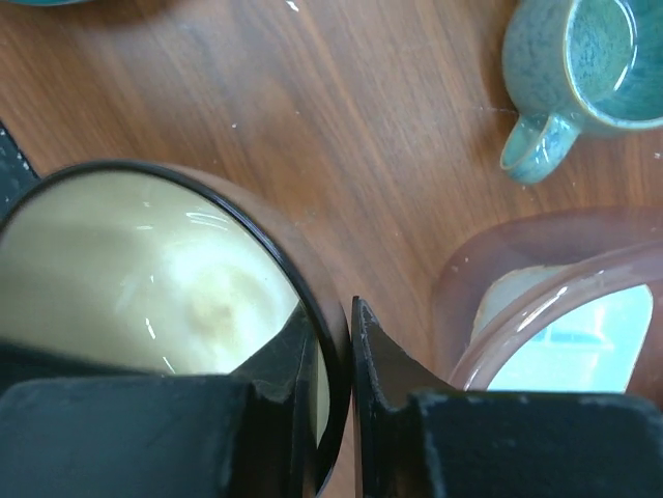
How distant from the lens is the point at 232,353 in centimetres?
18.5

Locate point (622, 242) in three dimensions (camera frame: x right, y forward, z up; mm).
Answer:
(221, 315, 10)

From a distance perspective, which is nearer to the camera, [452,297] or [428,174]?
[428,174]

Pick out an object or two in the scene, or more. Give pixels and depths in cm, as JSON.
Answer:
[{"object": "grey-green mug", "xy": [580, 52], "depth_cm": 26.4}, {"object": "tan bowl", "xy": [154, 280], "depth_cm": 17.5}]

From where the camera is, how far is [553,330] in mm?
331

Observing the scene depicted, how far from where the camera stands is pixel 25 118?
29.2 cm

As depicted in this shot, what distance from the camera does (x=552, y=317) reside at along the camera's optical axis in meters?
0.164

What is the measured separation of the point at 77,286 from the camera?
6.28 inches

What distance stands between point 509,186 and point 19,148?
367mm

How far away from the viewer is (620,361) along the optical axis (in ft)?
1.071

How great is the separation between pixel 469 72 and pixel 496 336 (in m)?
0.195

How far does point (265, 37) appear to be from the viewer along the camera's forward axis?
0.273 metres

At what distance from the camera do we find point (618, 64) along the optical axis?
0.264 meters

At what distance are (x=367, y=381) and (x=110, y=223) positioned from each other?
0.125 meters

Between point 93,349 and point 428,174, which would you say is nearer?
point 93,349

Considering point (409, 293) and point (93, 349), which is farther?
point (409, 293)

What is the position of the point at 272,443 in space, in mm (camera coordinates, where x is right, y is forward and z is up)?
(-8, 47, -22)

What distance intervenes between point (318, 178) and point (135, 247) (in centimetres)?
16.4
